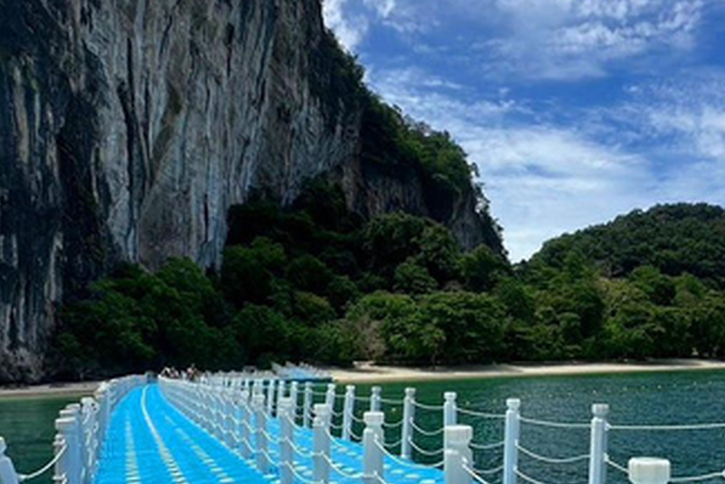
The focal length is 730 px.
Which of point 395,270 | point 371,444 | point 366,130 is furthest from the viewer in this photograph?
point 366,130

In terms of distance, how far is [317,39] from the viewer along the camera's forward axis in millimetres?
66868

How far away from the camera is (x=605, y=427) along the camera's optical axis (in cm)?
583

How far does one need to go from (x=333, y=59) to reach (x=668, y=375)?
41366 millimetres

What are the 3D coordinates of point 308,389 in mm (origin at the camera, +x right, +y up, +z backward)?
(-781, -2434, -12134)

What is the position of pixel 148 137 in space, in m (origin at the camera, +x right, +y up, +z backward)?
(-13.02, 6.51, -49.70)

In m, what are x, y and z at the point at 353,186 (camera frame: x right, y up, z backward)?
(-0.30, 5.53, -75.83)

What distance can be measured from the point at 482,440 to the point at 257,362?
30355 mm

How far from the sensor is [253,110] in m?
59.8

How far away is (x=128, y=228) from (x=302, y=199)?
22.6 m

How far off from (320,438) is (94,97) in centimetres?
4229

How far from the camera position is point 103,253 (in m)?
45.6

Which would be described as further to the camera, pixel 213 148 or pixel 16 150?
pixel 213 148

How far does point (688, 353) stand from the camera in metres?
63.4

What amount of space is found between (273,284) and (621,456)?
42.2 meters

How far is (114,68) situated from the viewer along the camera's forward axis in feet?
153

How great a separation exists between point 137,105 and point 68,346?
15640mm

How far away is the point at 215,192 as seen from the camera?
56.0 m

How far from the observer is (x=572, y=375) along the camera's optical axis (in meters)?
51.4

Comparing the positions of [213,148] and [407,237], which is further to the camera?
[407,237]

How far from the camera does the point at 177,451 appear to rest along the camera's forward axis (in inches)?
496

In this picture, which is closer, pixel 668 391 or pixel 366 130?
pixel 668 391

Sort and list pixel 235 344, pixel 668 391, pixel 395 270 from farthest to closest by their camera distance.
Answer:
pixel 395 270 > pixel 235 344 > pixel 668 391
